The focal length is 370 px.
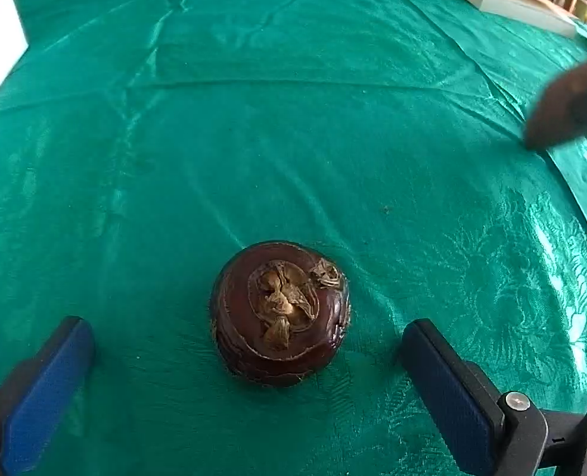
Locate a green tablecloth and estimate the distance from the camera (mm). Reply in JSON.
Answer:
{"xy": [310, 92], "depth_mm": 188}

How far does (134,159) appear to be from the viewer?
0.150 meters

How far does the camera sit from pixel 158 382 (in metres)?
0.102

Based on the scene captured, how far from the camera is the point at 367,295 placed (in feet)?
0.414

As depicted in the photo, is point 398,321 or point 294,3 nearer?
point 398,321

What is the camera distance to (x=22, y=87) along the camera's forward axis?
0.178 m

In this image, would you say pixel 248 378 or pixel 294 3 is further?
pixel 294 3

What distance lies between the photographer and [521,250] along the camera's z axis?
0.473 ft

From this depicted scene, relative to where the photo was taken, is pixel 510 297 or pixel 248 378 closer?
pixel 248 378

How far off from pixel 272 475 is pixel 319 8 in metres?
0.313

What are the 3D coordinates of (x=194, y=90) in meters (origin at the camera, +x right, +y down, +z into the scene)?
(-0.052, -0.079, 0.181)

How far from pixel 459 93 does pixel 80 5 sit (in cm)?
33.9

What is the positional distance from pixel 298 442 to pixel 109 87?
0.200 metres

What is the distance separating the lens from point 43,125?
0.159 m

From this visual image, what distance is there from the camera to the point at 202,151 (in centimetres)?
15.6

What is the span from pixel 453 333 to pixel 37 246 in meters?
0.162

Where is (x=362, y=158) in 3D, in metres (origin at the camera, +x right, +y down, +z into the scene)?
(0.032, -0.036, 0.163)

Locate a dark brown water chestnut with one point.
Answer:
(280, 312)

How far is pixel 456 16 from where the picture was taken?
0.299 metres
